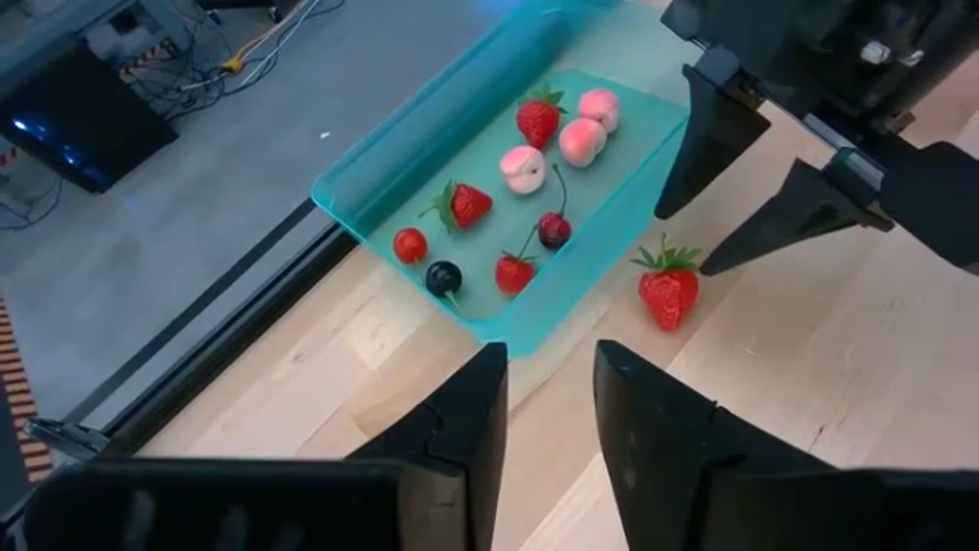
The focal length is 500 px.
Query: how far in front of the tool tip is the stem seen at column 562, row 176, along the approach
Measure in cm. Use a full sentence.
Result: The along-axis distance from the fingertips to the stem seen at column 562, row 176 works out to 27.7 centimetres.
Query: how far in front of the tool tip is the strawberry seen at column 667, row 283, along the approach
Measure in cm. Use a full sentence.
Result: The along-axis distance from the fingertips to the strawberry seen at column 667, row 283 works out to 16.1 centimetres.
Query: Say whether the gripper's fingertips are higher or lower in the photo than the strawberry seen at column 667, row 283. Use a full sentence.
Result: In the photo, the gripper's fingertips appear lower than the strawberry seen at column 667, row 283.
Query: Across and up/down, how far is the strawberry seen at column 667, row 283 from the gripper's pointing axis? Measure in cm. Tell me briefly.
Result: The gripper should go 8.6 centimetres right and 4.0 centimetres down.
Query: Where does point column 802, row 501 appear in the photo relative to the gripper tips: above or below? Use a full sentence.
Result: Point column 802, row 501 appears below the gripper tips in the photo.
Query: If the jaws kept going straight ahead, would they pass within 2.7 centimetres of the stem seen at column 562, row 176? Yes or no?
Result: no
